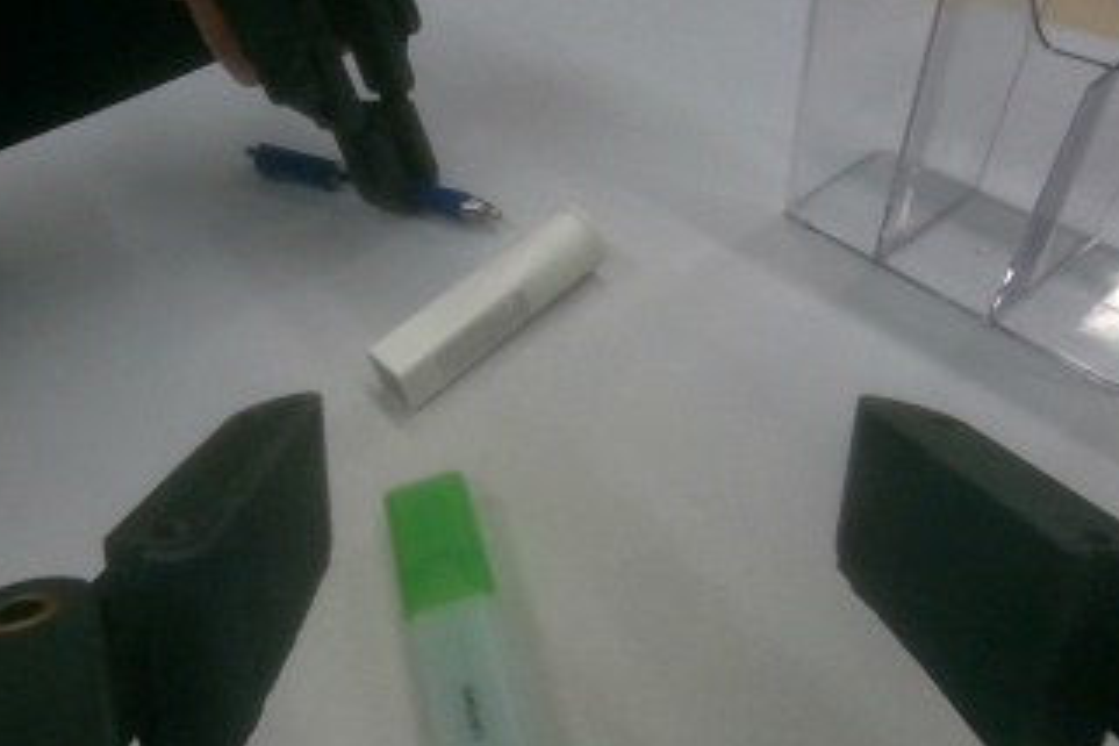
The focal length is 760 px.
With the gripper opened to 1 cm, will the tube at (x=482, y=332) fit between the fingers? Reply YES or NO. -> NO.
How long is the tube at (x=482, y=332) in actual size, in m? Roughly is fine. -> 0.09 m.
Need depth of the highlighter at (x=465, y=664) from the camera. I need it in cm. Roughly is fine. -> 18 cm.
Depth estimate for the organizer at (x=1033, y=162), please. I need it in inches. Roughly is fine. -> 8 in.
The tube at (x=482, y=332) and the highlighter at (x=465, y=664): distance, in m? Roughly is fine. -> 0.11 m.
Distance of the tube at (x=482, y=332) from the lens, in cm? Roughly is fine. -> 25 cm.
